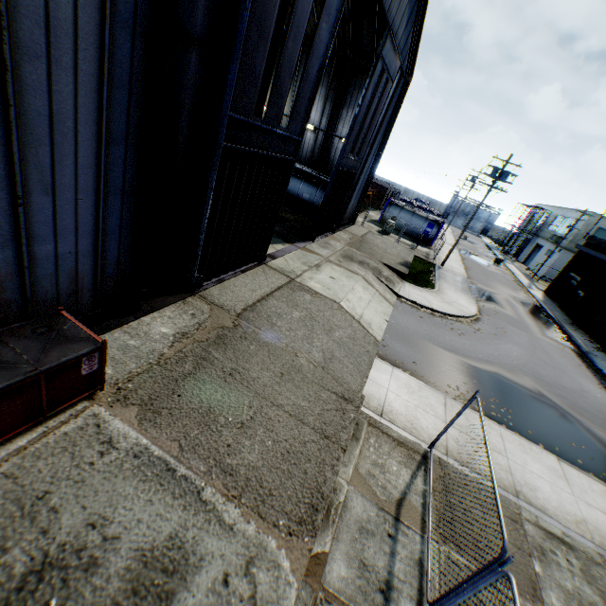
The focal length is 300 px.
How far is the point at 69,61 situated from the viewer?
431 centimetres

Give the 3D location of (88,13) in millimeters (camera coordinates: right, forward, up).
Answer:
(-3003, 4242, 4050)

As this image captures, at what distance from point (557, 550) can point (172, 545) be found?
8268 millimetres

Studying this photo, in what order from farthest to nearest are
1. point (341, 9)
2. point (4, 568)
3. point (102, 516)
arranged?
point (341, 9) > point (102, 516) > point (4, 568)

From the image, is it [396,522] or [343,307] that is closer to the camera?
[396,522]

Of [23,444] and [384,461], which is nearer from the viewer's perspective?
[23,444]

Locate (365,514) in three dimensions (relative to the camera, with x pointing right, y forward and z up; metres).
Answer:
(1.23, 6.00, -4.19)

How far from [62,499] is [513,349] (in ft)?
64.9

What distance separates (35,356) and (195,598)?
4.03 m

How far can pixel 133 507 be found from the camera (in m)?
4.39

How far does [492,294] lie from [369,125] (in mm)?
18037

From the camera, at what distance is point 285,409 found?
6875 mm

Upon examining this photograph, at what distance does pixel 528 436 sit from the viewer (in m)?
10.5

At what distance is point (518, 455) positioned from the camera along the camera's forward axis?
911 centimetres

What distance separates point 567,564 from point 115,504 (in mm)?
9193

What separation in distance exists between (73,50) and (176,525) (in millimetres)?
6937

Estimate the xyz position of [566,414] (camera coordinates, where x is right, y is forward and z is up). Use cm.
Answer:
(1112, 1278, -469)

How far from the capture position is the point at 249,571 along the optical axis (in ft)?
13.9

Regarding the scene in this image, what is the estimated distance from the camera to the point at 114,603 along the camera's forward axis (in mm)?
3555

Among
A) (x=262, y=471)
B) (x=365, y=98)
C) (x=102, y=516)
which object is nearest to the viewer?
(x=102, y=516)

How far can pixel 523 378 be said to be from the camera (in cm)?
1428

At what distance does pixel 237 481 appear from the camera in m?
5.19

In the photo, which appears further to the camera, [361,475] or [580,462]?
[580,462]
